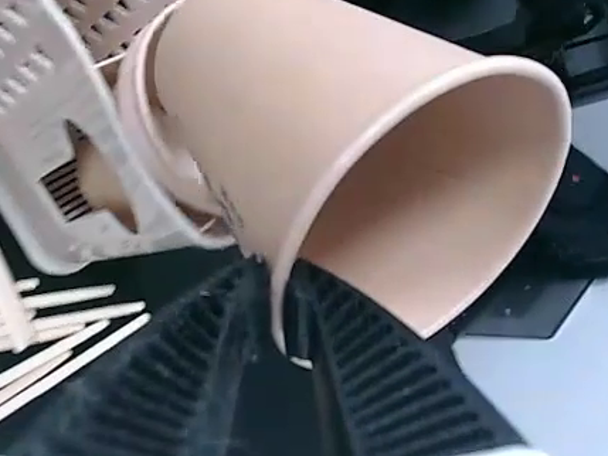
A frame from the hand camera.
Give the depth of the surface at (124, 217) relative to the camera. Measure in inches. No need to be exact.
~10in.
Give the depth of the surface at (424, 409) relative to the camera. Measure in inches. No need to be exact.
~4in.
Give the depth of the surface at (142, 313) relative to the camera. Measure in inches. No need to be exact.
~14in.
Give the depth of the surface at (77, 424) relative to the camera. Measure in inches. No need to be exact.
~4in.
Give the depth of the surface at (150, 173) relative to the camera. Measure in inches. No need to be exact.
~8in.
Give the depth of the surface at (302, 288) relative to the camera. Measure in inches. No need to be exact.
~5in.
